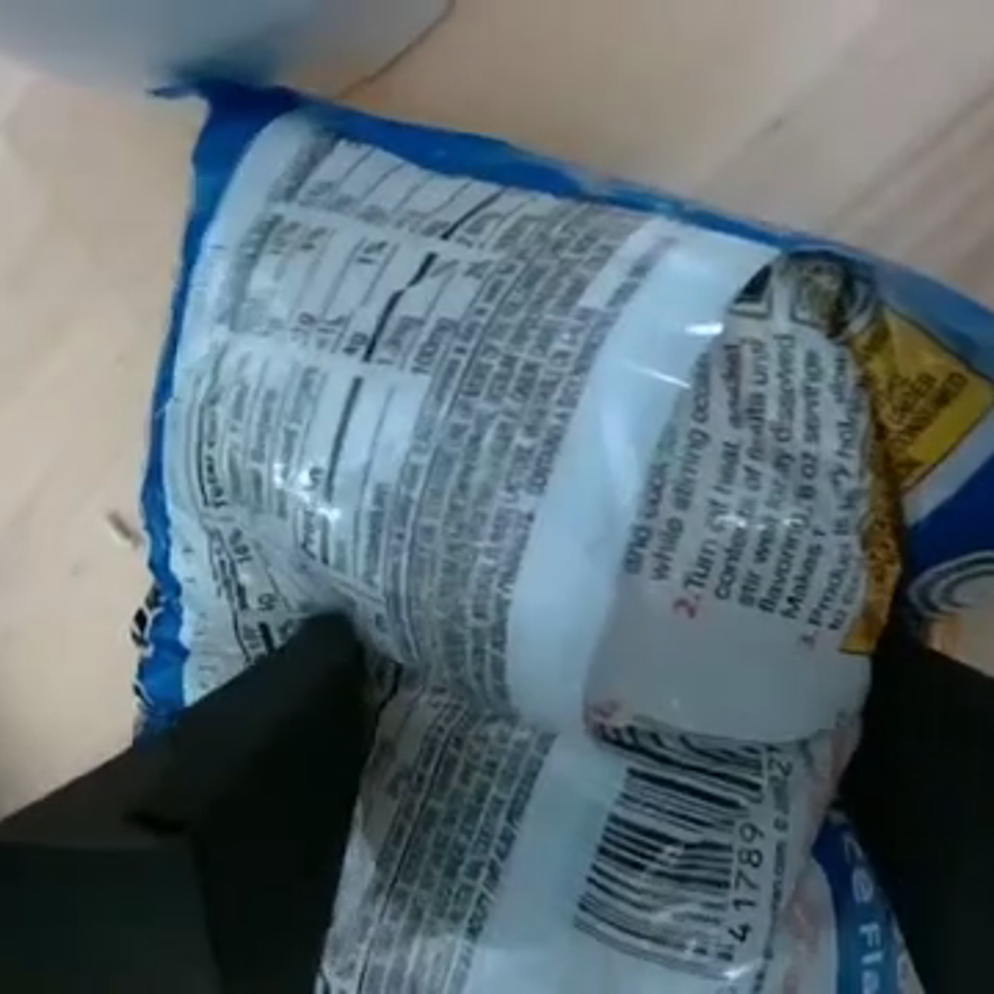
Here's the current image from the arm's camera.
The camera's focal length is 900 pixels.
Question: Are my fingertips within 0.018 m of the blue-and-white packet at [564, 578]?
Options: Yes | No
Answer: No

